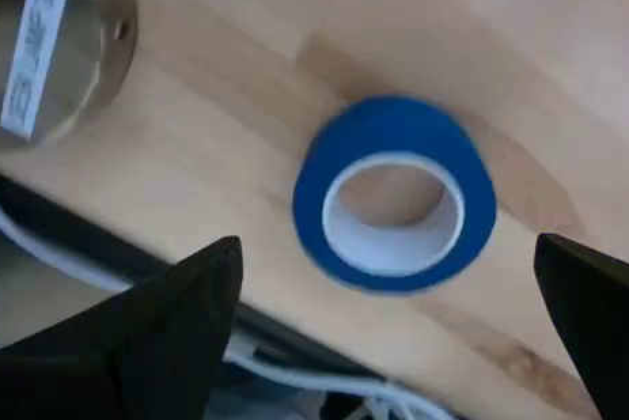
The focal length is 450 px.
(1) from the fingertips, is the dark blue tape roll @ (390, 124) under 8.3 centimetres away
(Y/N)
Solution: Y
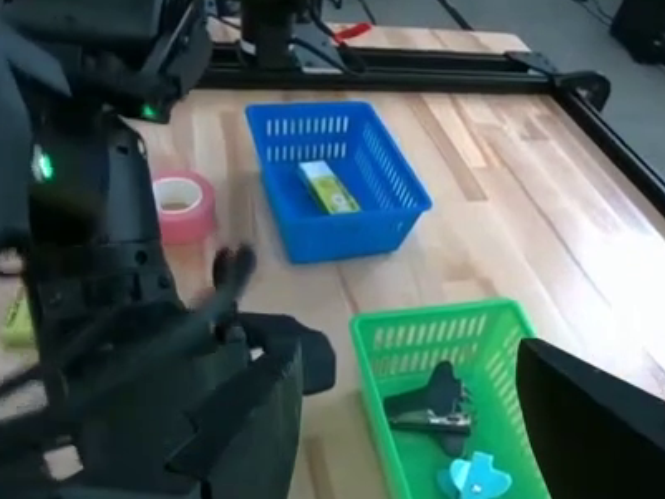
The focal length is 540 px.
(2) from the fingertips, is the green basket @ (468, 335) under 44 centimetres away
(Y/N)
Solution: Y
